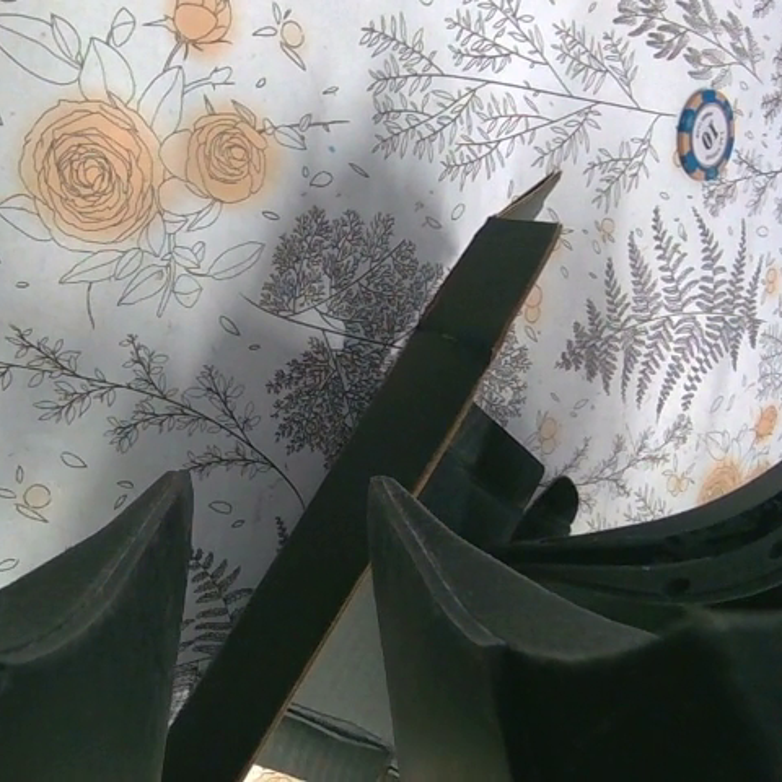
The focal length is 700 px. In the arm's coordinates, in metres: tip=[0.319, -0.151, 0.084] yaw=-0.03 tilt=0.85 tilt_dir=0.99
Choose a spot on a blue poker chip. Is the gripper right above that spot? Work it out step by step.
Blue poker chip: pixel (709, 118)
Going straight down, the gripper lands at: (157, 422)
Error right in the picture ≈ 0.266 m
Error up in the picture ≈ 0.118 m
Picture right, in the arm's axes = (cos(yaw), sin(yaw)) = (cos(-0.03), sin(-0.03)) = (1.000, -0.030)
Picture up, in the arm's axes = (-sin(yaw), cos(yaw)) = (0.030, 1.000)
Move = error right × picture right + error up × picture up = 0.266 × (1.000, -0.030) + 0.118 × (0.030, 1.000) = (0.270, 0.110) m
New position = tip + move = (0.319, -0.151) + (0.270, 0.110) = (0.589, -0.041) m
Length of the move = √(0.270² + 0.110²) = 0.292 m
Lined up (within 0.02 m)? 0.292 ≥ 0.02, so no
